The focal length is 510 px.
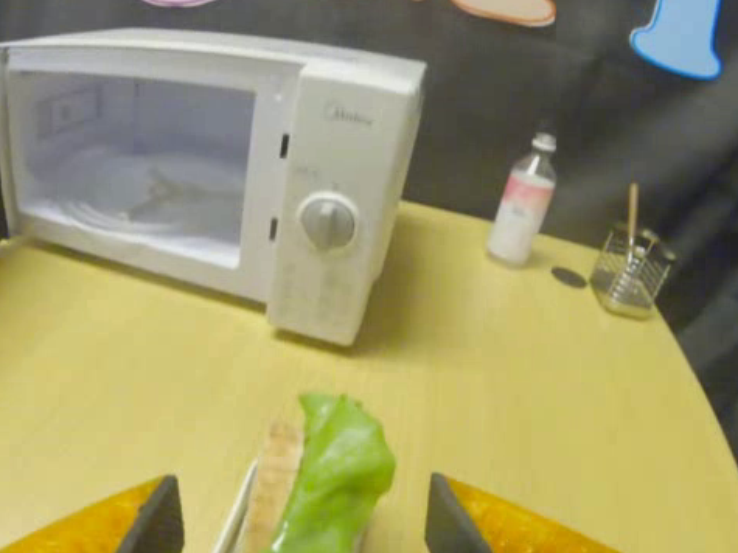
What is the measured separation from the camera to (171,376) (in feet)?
1.19

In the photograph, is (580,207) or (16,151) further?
(580,207)

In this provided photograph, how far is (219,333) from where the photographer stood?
424 mm

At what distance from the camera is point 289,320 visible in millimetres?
424

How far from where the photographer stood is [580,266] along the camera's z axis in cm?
71.2

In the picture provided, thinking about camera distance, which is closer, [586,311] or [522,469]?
[522,469]

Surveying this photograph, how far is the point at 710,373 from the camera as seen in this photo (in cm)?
86.3

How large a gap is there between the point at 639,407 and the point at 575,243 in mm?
400

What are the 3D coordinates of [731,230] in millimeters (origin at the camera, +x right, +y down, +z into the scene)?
(634, -90, 700)

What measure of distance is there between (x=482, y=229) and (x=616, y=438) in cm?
43.4

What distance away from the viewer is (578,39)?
0.60 m

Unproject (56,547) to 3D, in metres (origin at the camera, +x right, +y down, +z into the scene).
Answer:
(-0.071, 0.073, 0.083)

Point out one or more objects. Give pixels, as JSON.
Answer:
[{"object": "food", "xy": [295, 535]}]

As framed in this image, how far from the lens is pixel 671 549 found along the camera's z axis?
11.37 inches

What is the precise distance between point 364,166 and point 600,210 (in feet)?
1.81

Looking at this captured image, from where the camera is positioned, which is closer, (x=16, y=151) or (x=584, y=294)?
(x=16, y=151)

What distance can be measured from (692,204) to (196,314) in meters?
0.76

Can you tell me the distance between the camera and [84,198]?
48.1 cm
